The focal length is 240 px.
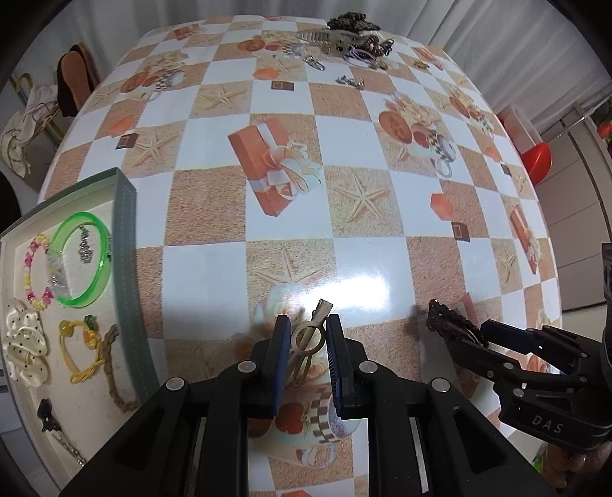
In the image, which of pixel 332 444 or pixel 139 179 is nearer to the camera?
pixel 332 444

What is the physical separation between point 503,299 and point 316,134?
26.6cm

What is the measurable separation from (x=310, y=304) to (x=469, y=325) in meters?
0.13

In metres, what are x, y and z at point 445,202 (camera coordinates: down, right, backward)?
(-0.061, 0.141, -0.208)

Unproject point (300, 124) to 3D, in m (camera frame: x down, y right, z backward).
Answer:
(-0.132, -0.008, -0.199)

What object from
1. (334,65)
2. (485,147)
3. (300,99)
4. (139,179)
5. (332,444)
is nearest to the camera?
(332,444)

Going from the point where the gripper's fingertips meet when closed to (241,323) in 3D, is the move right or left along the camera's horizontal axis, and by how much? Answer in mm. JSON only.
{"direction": "left", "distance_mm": 45}

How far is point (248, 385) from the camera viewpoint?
0.07 metres

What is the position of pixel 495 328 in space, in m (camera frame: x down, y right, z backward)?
(0.058, 0.160, -0.150)

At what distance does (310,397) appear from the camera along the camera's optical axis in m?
0.14

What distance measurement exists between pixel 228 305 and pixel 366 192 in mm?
141

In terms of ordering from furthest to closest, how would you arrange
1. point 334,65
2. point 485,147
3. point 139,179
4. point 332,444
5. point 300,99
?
1. point 485,147
2. point 334,65
3. point 300,99
4. point 139,179
5. point 332,444

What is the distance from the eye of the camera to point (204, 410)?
6.3 centimetres

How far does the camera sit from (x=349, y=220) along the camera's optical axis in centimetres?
18.2

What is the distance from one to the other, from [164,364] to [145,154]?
0.18m

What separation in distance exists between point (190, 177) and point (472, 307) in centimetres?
28.0

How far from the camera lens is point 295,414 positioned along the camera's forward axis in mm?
140

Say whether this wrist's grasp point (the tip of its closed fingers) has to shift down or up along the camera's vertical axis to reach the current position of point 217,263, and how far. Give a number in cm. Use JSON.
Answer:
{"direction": "up", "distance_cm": 3.3}

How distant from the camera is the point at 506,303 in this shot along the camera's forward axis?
0.20 m

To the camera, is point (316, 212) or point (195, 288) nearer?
point (195, 288)

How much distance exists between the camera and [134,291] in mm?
131

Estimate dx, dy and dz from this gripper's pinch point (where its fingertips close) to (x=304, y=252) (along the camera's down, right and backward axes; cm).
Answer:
(-4.1, -0.3, -3.8)

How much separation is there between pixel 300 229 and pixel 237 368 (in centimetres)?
11.7

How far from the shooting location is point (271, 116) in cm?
19.6

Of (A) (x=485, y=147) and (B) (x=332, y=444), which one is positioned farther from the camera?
(A) (x=485, y=147)

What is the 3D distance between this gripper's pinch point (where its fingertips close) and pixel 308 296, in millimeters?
33

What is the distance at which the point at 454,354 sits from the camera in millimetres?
138
